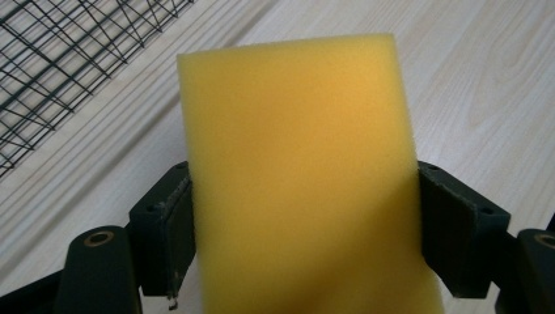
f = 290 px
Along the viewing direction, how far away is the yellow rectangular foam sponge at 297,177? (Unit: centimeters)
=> About 7.4 cm.
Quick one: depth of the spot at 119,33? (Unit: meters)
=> About 0.163 m.
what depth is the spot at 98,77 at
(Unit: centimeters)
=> About 14.7 cm.
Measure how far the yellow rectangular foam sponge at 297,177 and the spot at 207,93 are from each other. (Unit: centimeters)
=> About 3.3 cm.
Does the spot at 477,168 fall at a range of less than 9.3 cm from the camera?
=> No.
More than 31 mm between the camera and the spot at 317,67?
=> Yes.
